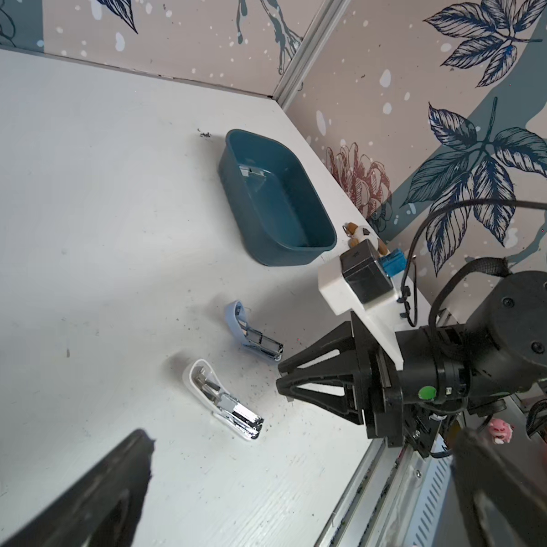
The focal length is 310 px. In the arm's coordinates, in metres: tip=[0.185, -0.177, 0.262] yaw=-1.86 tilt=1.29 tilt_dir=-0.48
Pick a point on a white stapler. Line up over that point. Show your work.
White stapler: at (220, 402)
Spot straight below the gripper: (127, 533)
Offset right in the picture ≈ 0.053 m
Offset up in the picture ≈ 0.102 m
Picture right, in the arm's axes = (cos(yaw), sin(yaw)) = (cos(-1.86), sin(-1.86)) = (-0.285, -0.958)
Picture up, in the arm's axes = (-sin(yaw), cos(yaw)) = (0.958, -0.285)
Move = offset right * picture right + offset up * picture up = 0.053 * (-0.285, -0.958) + 0.102 * (0.958, -0.285) = (0.083, -0.080) m
Target = tip + move = (0.185, -0.177) + (0.083, -0.080) = (0.268, -0.257) m
Distance to move = sqrt(0.083^2 + (-0.080)^2) = 0.115 m
Lined up before the move (within 0.02 m)? 0.115 >= 0.02, so no
